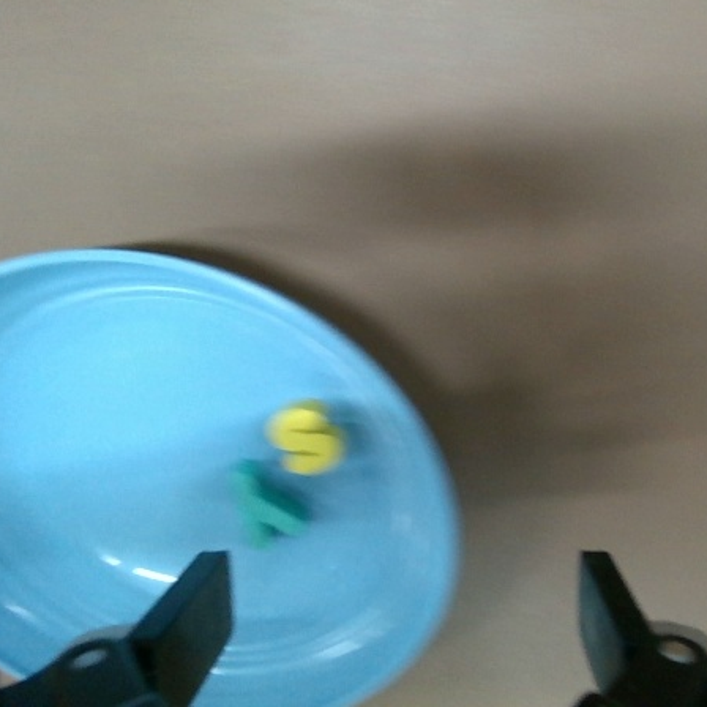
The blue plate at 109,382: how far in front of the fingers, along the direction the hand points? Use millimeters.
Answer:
Counting only the direction the gripper points, the blue plate at 109,382 is ahead of the jaw tips by 45 millimeters.
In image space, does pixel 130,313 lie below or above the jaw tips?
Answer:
In the frame, pixel 130,313 is above the jaw tips.
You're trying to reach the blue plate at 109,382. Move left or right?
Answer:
Aligning the TCP with the blue plate at 109,382 requires a shift to the left.
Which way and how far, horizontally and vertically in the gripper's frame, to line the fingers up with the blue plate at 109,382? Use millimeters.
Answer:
To center the blue plate at 109,382 on the tool axis, the gripper moves 103 millimeters left and 42 millimeters up.
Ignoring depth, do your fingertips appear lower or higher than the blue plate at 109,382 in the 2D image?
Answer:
In the 2D image, the fingertips appear lower than the blue plate at 109,382.
